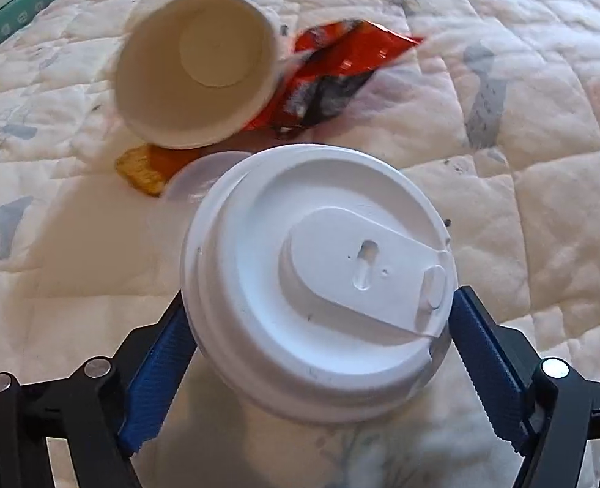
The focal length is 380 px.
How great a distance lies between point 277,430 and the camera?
11.1 centimetres

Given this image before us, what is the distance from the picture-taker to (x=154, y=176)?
6.76 inches

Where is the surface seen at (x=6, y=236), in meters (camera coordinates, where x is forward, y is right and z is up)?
(0.159, -0.160, -0.003)

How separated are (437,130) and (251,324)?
0.425 feet

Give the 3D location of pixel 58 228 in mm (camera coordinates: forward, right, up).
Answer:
(165, -124, 4)

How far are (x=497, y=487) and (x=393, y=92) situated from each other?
18.7 centimetres

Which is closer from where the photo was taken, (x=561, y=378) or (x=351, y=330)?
(x=561, y=378)

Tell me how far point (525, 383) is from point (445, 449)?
0.164 ft

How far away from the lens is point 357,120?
0.591 ft

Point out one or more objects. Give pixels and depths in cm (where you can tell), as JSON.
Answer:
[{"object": "white quilt", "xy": [539, 163], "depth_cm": 14.4}, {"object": "tissue pack", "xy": [13, 7]}, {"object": "yellowish scrap", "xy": [139, 166], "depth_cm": 17.4}, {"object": "white lidded cup", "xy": [319, 280], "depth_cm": 10.1}, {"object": "orange snack wrapper", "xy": [337, 71], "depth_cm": 16.0}, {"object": "empty paper cup", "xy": [197, 71], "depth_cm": 14.5}]

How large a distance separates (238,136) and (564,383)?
0.557 ft

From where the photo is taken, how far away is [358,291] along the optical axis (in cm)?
10.3

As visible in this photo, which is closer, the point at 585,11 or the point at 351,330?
the point at 351,330

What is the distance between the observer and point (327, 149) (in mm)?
116

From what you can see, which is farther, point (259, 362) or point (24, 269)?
point (24, 269)

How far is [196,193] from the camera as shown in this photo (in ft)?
0.545

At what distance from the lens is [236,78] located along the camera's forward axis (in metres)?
0.149

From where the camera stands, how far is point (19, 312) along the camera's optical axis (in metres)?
0.140
